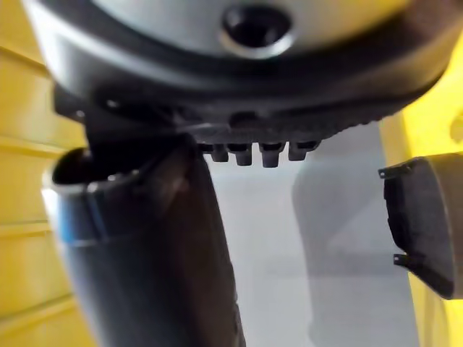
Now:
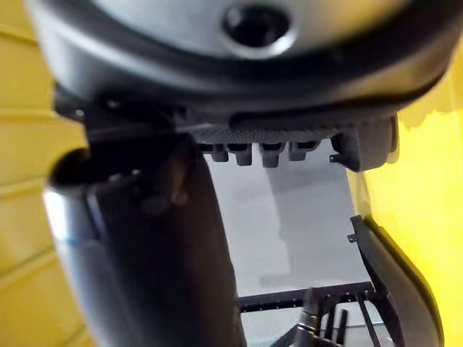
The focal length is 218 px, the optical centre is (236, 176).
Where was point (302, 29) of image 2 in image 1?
moved
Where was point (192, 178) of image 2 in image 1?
on the gripper
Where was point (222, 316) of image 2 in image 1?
on the gripper
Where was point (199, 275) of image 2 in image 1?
on the gripper
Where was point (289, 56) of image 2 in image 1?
on the gripper
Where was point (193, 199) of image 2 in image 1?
on the gripper
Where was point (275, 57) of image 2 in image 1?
on the gripper
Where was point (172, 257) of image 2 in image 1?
on the gripper
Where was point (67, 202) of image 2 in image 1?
moved
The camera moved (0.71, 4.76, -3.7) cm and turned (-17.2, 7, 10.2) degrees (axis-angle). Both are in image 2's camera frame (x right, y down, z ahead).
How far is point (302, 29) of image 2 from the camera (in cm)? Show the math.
In image 1: it moved, so can't triangulate
Depth ≈ 5.4 cm
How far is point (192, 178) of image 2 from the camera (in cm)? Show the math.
In image 1: it moves with the camera, so can't triangulate
Depth ≈ 5.3 cm
